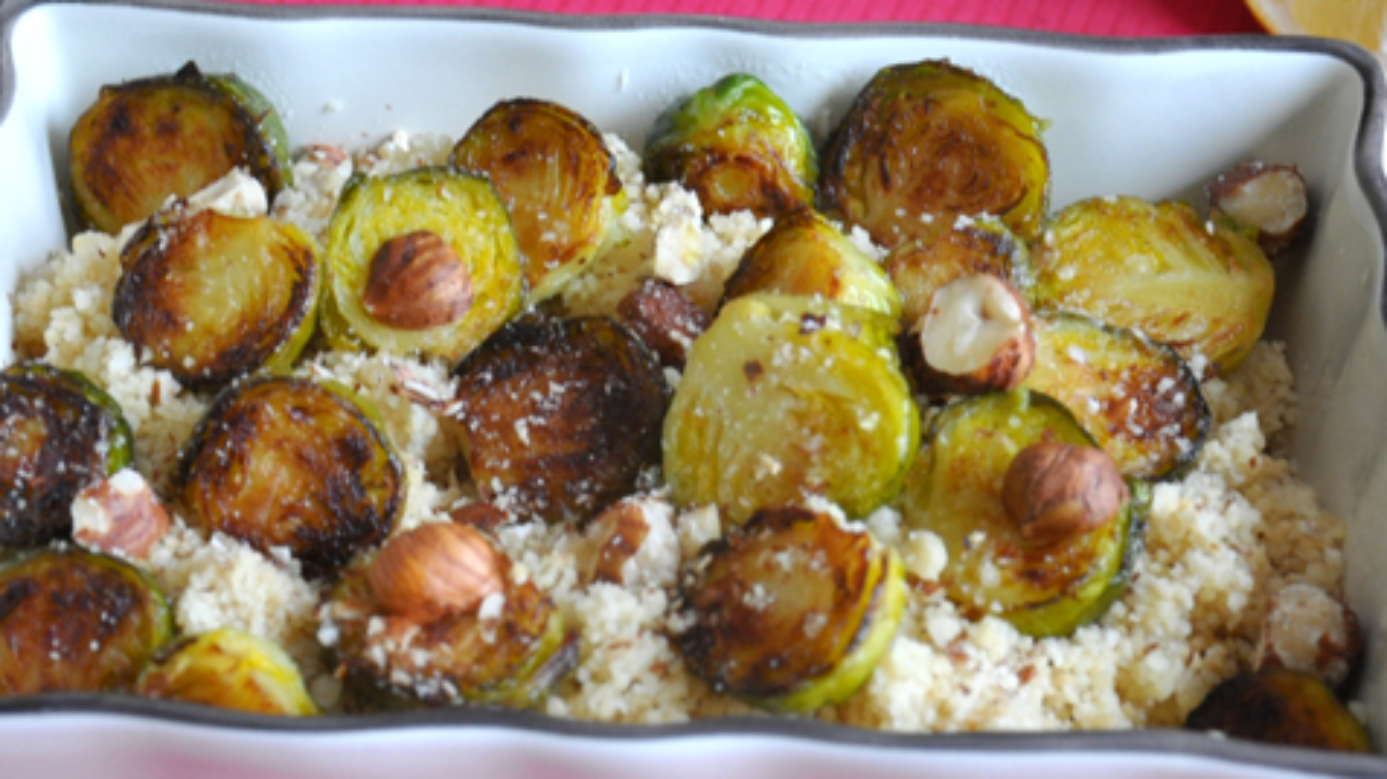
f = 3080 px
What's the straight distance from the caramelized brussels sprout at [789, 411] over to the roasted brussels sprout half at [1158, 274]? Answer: 6.1 cm.
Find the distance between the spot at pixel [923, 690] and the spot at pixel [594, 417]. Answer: 5.9 cm.
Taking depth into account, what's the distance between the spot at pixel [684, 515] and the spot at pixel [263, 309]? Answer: 6.2 cm.
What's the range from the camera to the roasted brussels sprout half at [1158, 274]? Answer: 40.2 cm.
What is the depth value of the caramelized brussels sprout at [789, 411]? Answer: 37.1 cm.
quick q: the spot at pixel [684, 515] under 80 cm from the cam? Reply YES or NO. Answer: YES.
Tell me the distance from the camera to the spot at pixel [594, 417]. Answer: 38.4 cm.
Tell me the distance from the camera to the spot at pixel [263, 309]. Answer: 39.0 cm.
